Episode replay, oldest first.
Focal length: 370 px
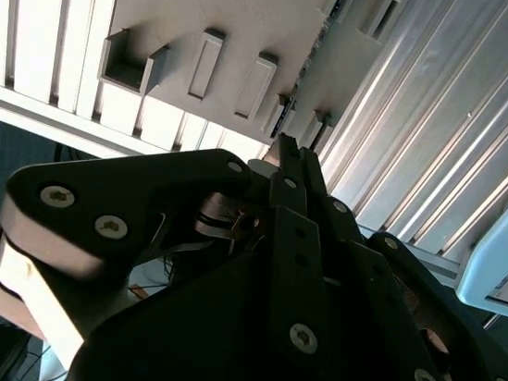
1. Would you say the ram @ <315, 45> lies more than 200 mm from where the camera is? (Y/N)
Y.
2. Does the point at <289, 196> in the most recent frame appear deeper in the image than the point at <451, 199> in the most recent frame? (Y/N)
N.
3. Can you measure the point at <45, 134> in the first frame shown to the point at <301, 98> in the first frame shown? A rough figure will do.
Roughly 250 mm.
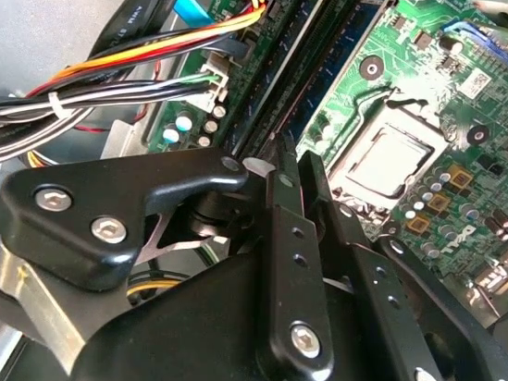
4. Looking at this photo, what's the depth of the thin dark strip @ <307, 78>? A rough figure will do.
Around 169 mm.
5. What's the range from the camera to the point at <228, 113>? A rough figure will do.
I'd estimate 178 mm.
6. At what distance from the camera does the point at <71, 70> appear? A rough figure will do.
124 mm from the camera.
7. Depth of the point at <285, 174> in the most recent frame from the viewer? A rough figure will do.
The camera is 128 mm from the point at <285, 174> in the most recent frame.
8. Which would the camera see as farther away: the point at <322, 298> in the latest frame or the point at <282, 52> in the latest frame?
the point at <282, 52> in the latest frame
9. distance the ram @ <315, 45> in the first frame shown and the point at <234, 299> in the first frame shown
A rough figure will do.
262 mm
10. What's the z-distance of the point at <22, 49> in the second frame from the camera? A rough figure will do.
It's roughly 183 mm from the lens.
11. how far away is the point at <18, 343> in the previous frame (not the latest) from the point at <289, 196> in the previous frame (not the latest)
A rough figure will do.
About 2190 mm.
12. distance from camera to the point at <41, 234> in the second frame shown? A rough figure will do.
Roughly 69 mm.
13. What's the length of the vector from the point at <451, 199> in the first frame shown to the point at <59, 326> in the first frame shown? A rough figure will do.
It comes to 388 mm.
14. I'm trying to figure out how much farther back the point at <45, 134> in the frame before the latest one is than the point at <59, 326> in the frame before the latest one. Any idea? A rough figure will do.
It's 289 mm deeper.
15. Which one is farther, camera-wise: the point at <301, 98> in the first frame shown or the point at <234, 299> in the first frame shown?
The point at <301, 98> in the first frame shown is farther.
